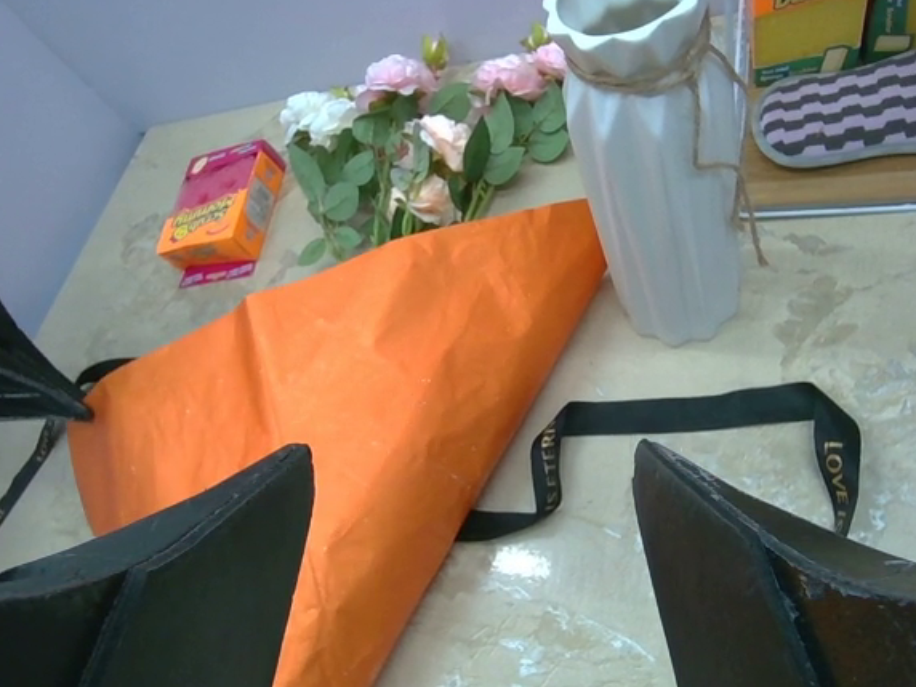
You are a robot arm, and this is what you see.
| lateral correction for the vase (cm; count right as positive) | +9 |
